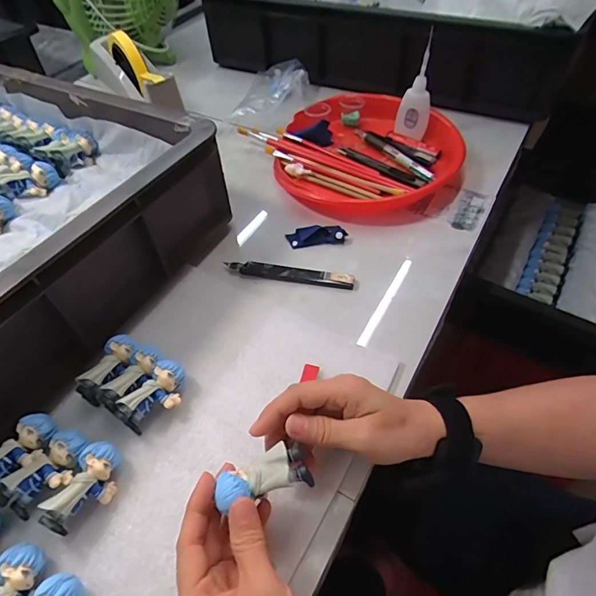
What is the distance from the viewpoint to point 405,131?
57.5 centimetres

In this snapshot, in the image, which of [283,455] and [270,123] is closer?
[283,455]

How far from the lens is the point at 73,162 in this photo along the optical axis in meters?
0.478

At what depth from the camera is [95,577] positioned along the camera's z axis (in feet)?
0.910

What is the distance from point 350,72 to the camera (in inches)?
28.30

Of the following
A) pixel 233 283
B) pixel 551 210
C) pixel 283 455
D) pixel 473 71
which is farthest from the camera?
pixel 551 210

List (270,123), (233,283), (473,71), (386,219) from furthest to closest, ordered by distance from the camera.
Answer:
(270,123)
(473,71)
(386,219)
(233,283)

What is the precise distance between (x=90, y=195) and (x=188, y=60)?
0.481 m

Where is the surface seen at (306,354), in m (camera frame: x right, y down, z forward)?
(0.008, 0.052, 0.375)

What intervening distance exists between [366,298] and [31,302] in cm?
29.2

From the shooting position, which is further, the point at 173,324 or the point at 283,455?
the point at 173,324

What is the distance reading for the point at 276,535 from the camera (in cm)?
28.7

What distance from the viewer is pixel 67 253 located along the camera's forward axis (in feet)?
1.038

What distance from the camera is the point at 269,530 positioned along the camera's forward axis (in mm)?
289

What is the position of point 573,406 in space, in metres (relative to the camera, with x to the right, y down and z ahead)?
(0.212, 0.083, 0.317)

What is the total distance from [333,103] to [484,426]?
489mm

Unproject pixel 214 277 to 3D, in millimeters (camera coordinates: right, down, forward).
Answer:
(-89, -22, 442)

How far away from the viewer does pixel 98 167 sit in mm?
492

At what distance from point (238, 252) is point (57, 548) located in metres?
0.299

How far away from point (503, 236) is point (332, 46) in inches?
17.43

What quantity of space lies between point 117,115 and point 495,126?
0.517 m

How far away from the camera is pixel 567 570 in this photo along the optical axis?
0.295 meters
